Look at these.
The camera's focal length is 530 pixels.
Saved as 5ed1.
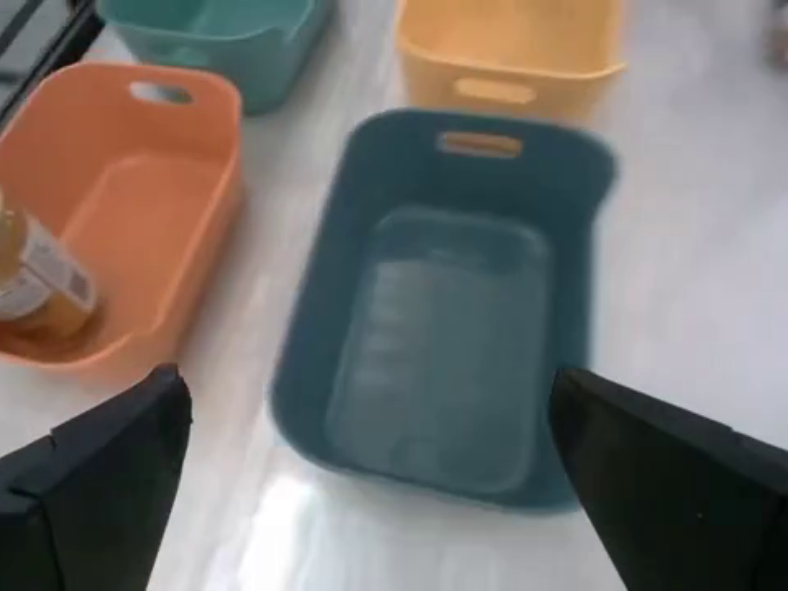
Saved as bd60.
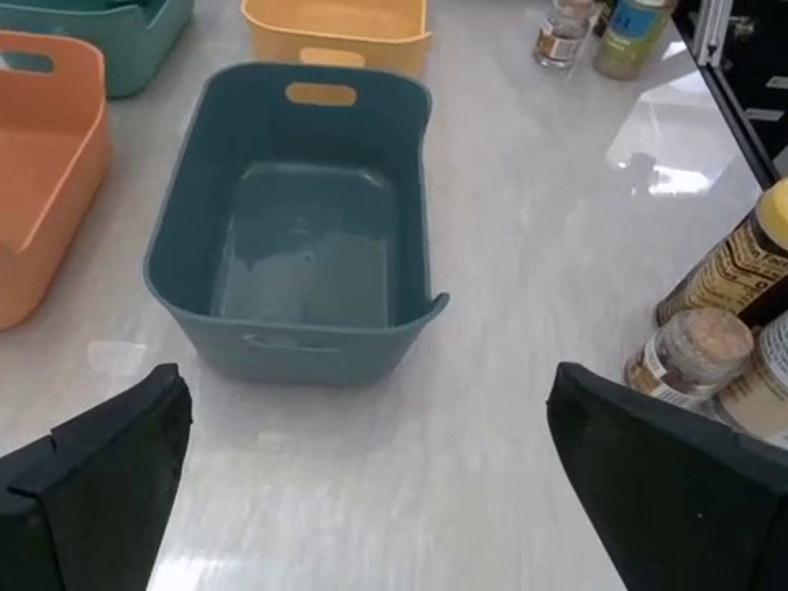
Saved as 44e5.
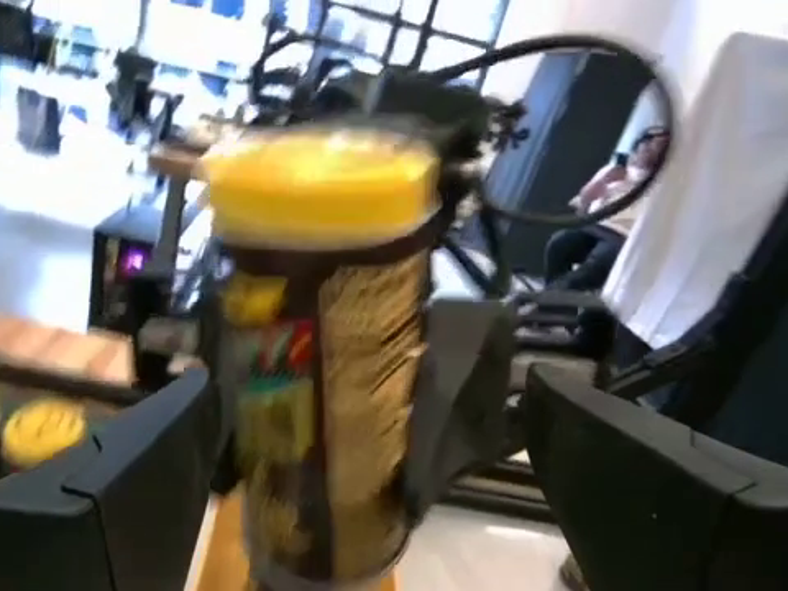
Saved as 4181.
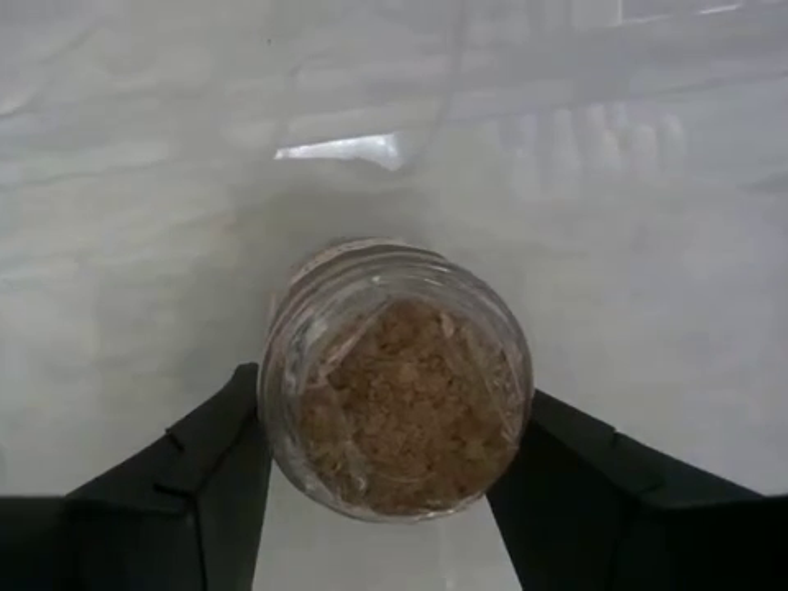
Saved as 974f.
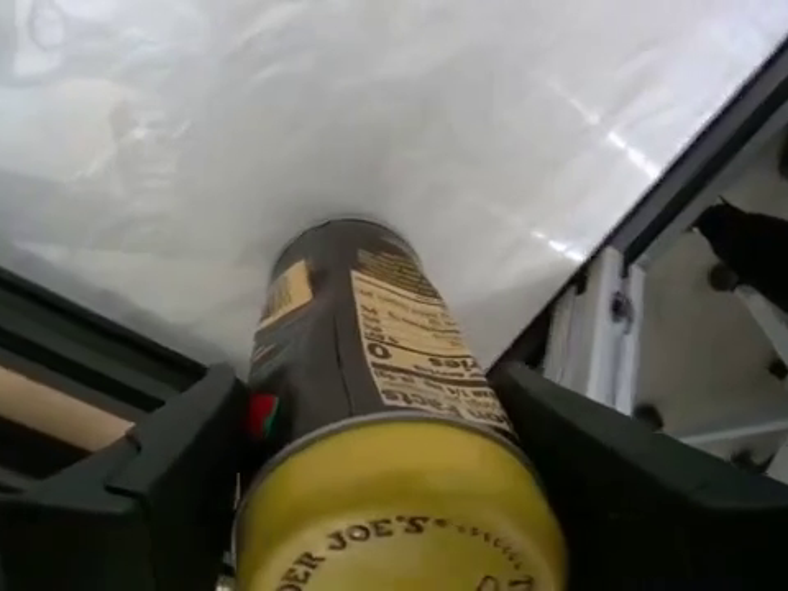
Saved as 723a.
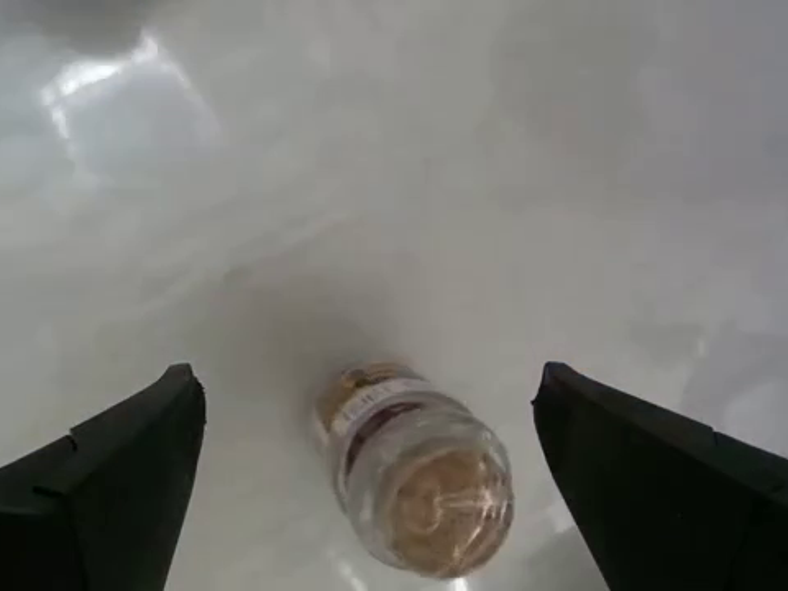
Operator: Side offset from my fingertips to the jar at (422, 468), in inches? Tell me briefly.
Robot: It's 0.4 inches to the right.
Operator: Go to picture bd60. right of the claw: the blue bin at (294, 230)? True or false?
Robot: False.
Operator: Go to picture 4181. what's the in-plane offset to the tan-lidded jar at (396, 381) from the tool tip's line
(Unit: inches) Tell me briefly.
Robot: Shift it 0.0 inches to the right and 0.7 inches up.
